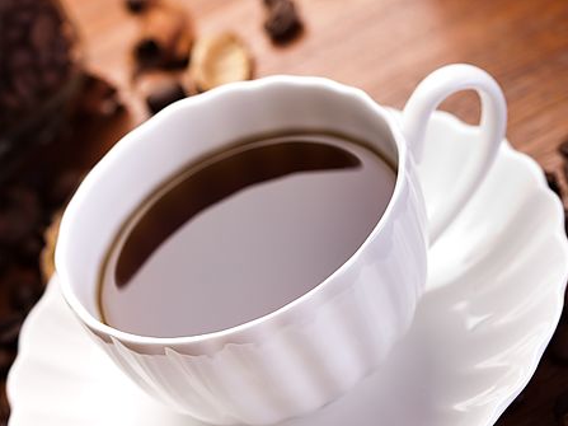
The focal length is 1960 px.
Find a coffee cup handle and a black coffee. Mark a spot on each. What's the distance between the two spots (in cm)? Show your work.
Coffee cup handle: pixel (486, 134), depth: about 47.8 cm
Black coffee: pixel (244, 234), depth: about 48.4 cm
Difference in the image plane: about 6.4 cm
Depth difference = 48.4 - 47.8 = 0.6 cm
Distance = sqrt(difference in the image plane^2 + depth difference^2) = sqrt(6.4^2 + 0.6^2) = 6.4 cm
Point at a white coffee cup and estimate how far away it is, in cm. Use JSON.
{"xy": [311, 321], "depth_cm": 44.0}
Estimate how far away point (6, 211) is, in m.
0.58
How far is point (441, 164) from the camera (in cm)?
51.5
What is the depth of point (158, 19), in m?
0.62
